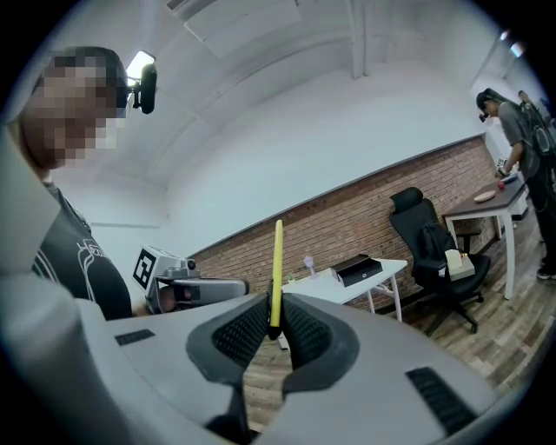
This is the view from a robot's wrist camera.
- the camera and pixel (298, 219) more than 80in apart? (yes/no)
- no
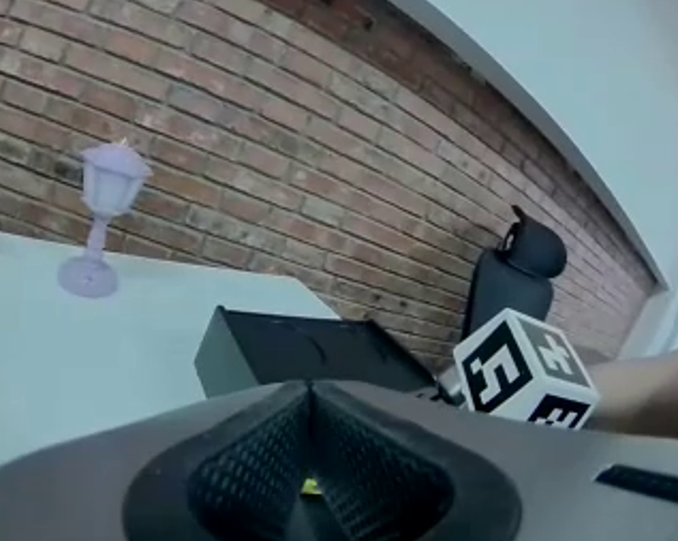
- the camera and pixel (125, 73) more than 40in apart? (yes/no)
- no
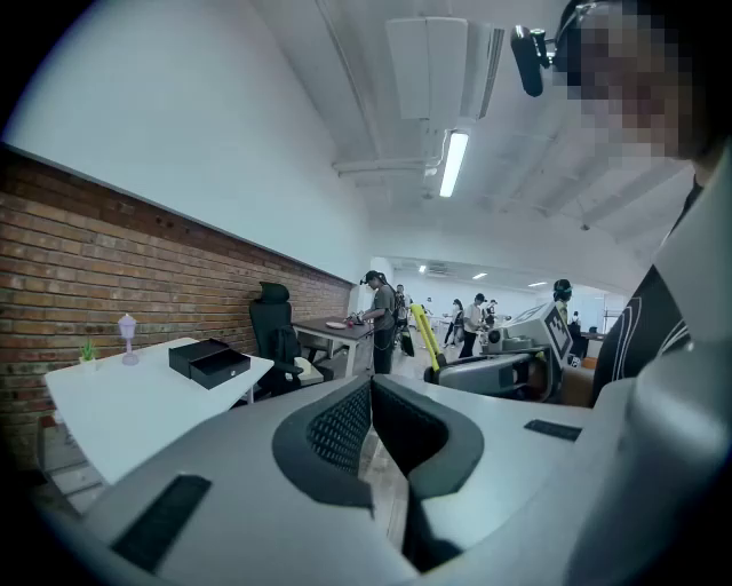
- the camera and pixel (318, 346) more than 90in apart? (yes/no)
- no
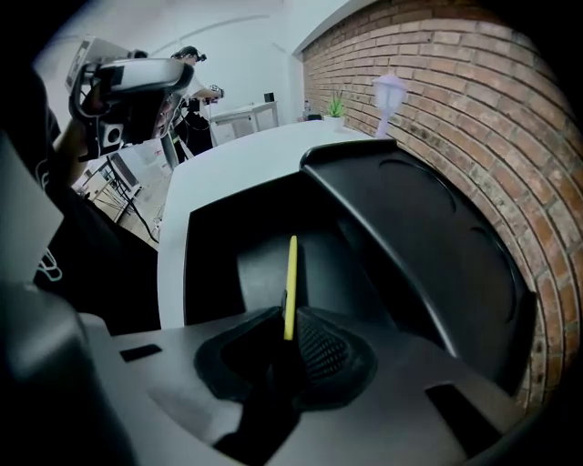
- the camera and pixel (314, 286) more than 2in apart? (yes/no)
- yes
